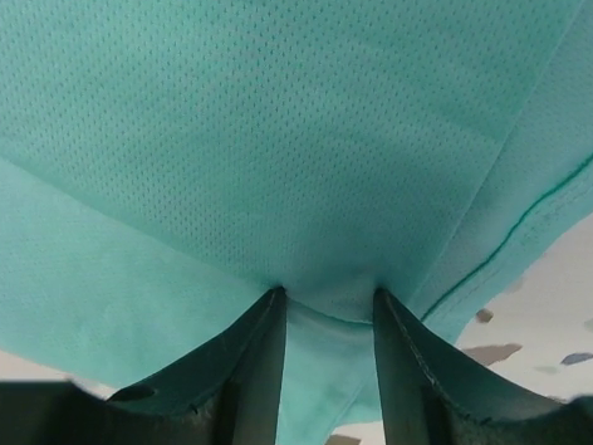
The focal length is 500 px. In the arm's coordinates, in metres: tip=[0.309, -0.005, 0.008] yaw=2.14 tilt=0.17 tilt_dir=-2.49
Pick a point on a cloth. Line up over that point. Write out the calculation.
Cloth: pixel (298, 82)
Spot straight below the gripper: (328, 299)
Offset right in the image ≈ -0.006 m
Offset up in the image ≈ 0.068 m
Image right, in the arm's axes = (cos(yaw), sin(yaw)) = (cos(2.14), sin(2.14)) = (-0.539, 0.842)
Image up, in the arm's axes = (-sin(yaw), cos(yaw)) = (-0.842, -0.539)
Move = offset right × image right + offset up × image up = -0.006 × (-0.539, 0.842) + 0.068 × (-0.842, -0.539) = (-0.054, -0.042) m
Target = tip + move = (0.309, -0.005) + (-0.054, -0.042) = (0.255, -0.047) m
Length of the move = √((-0.054)² + (-0.042)²) = 0.068 m
Lined up before the move (within 0.02 m)? 0.068 ≥ 0.02, so no
